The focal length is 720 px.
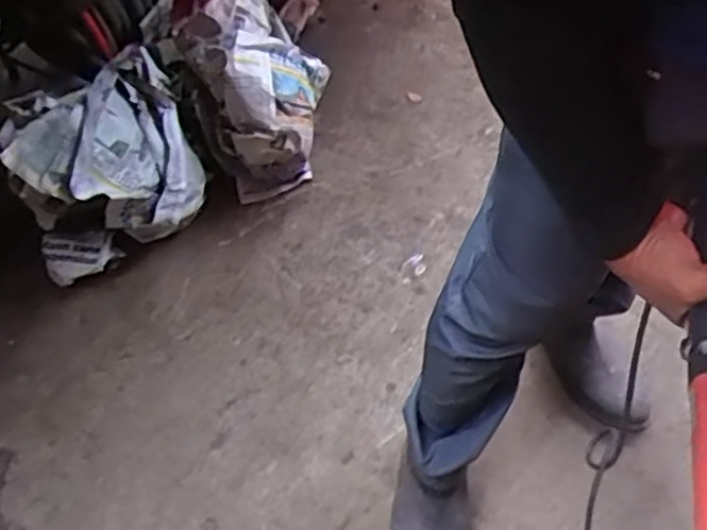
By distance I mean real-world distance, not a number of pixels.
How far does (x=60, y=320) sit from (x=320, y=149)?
21.02 inches

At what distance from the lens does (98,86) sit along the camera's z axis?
102.9cm

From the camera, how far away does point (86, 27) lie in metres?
1.05

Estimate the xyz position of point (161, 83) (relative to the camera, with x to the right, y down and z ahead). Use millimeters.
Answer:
(-309, -292, 1138)

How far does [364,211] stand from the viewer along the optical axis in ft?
4.11

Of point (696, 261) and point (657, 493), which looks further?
point (657, 493)

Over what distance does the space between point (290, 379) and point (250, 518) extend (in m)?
0.22

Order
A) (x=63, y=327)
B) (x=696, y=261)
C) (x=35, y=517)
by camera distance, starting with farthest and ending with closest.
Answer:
1. (x=63, y=327)
2. (x=35, y=517)
3. (x=696, y=261)

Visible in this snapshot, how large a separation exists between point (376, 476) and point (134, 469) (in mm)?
355

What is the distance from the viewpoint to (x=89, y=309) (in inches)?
44.62

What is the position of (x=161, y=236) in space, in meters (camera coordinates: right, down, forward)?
(-0.320, -0.048, 1.178)

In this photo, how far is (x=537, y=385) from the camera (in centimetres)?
106.8

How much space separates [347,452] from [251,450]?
14.2cm

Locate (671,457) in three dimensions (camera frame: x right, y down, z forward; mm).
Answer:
(451, 273, 1034)

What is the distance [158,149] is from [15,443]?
0.49 m

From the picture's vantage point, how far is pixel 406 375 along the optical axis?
1107 millimetres

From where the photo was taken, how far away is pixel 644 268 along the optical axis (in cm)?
49.3

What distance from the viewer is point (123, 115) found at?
1062 millimetres

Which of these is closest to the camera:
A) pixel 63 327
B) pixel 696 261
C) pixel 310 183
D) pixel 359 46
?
pixel 696 261

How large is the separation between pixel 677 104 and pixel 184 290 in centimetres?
85.8

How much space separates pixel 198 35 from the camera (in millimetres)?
1131

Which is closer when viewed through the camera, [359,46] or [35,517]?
[35,517]

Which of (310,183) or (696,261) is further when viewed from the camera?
(310,183)
